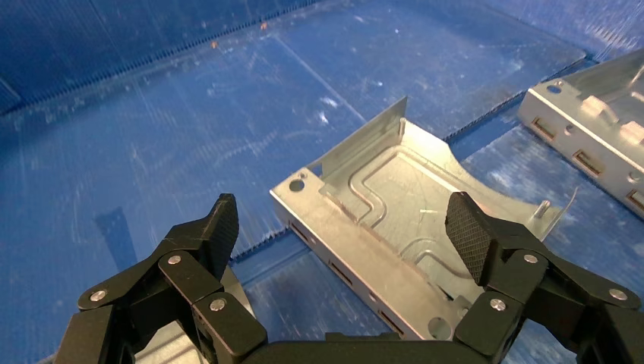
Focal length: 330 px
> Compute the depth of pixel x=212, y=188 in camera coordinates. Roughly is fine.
Pixel x=212, y=188 has a depth from the camera of 21 cm.
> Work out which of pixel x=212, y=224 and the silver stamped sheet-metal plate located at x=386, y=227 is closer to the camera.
Of pixel x=212, y=224 and the silver stamped sheet-metal plate located at x=386, y=227, the lower depth value goes to pixel x=212, y=224.
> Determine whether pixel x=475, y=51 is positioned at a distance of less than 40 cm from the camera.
Yes
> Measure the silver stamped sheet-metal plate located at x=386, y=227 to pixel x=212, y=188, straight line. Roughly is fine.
The vector from the silver stamped sheet-metal plate located at x=386, y=227 to pixel x=212, y=188 has a length of 11 cm.
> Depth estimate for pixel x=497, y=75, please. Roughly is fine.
The range from the camera to pixel x=497, y=75 is 26 cm.
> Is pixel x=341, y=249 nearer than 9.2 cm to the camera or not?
No
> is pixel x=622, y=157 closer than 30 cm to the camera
Yes
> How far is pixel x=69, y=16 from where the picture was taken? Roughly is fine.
The estimated depth of pixel x=69, y=16 from the camera is 26 cm.
